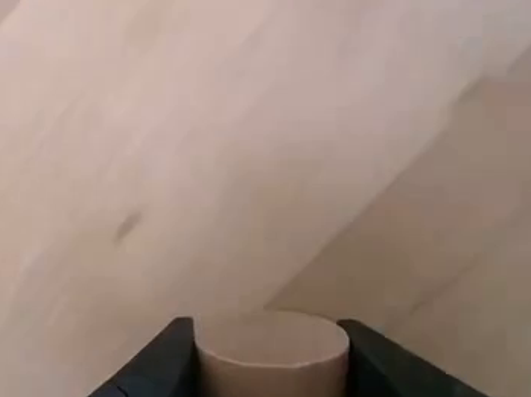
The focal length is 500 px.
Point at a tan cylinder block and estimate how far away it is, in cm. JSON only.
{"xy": [271, 385], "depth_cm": 8.3}
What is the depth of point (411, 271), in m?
0.117
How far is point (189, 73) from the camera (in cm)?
11.6
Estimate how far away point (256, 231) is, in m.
0.119
